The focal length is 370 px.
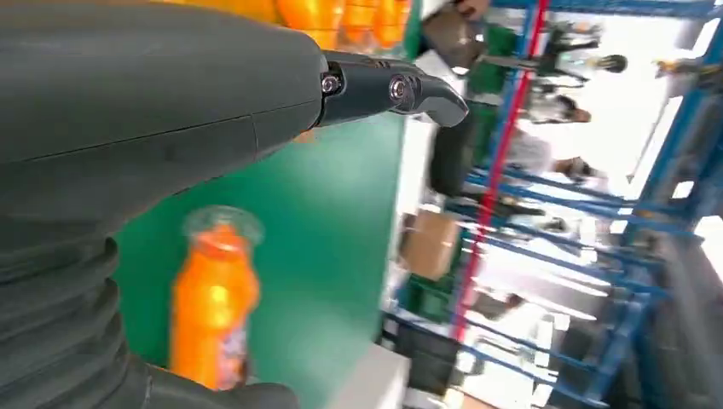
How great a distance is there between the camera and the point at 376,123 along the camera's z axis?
789 millimetres

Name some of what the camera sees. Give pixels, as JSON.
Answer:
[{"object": "orange bottle", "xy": [213, 307]}]
